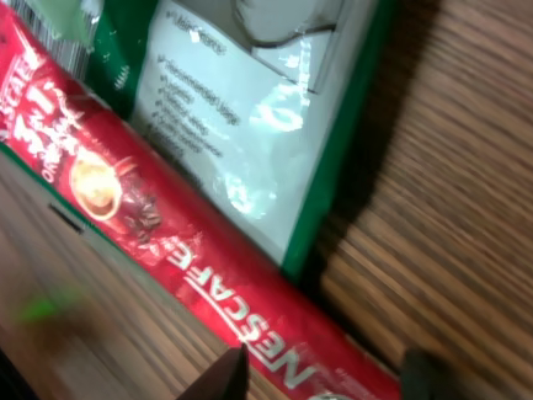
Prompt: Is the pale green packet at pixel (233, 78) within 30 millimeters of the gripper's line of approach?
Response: No

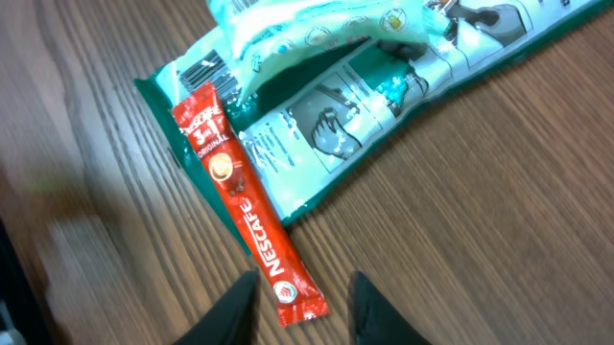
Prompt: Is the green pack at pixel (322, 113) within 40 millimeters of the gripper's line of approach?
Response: Yes

